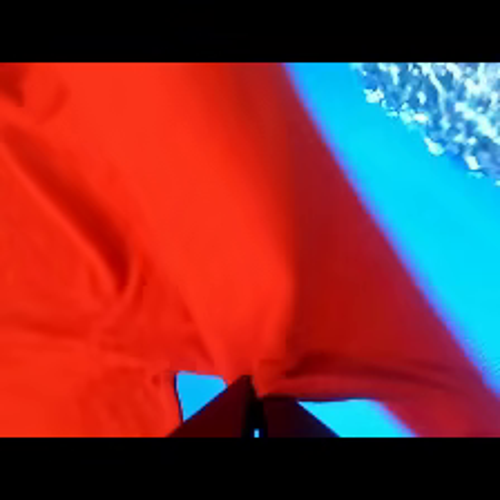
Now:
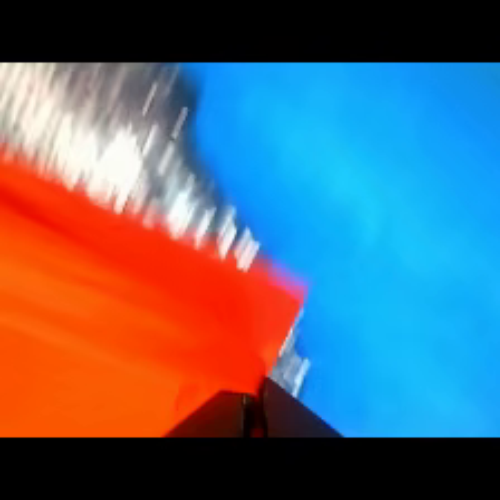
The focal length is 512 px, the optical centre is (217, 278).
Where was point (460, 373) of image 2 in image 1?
out of view
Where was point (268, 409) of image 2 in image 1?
on the gripper
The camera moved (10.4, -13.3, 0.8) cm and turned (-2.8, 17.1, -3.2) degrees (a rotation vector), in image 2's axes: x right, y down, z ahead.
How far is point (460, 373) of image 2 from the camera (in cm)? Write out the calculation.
Same point in image 1: out of view, so can't triangulate
Depth ~ 28.7 cm
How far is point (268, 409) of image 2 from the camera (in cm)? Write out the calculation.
Same point in image 1: it moves with the camera, so can't triangulate
Depth ~ 13.1 cm
